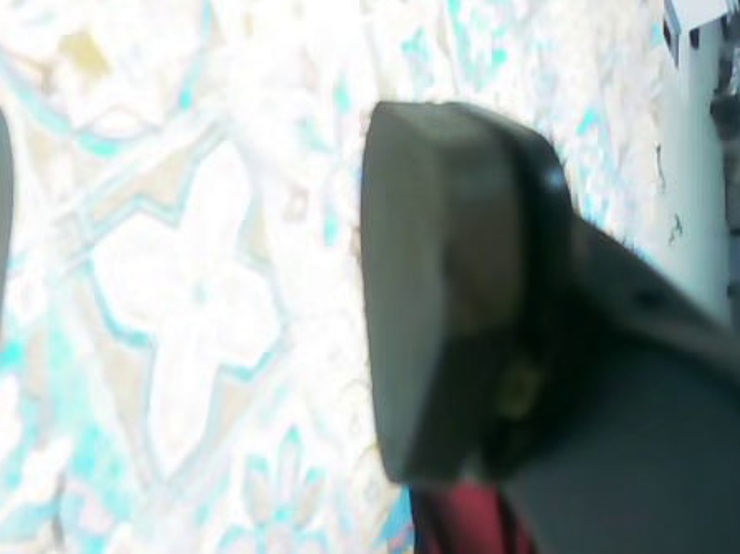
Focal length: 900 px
Q: Which of the two, the spot at (641, 81) or the spot at (90, 280), is further from the camera?
A: spot at (641, 81)
Q: Let me know the depth of the spot at (562, 396). In inches, please. Just the number.
A: 3.5
Q: Please tell me the depth of the spot at (28, 417) as seen from the camera. In inches, please. Just the number.
A: 7.4
Q: Need to know the nearer one: the spot at (224, 468) or the spot at (505, 298).
A: spot at (505, 298)
Q: Determine the distance from the spot at (641, 81) to the spot at (90, 280). In inches, please. Just the number.
A: 25.7
Q: Please determine how far apart the spot at (562, 396) and the spot at (224, 468) are. In inches, please. Just the number.
A: 7.0
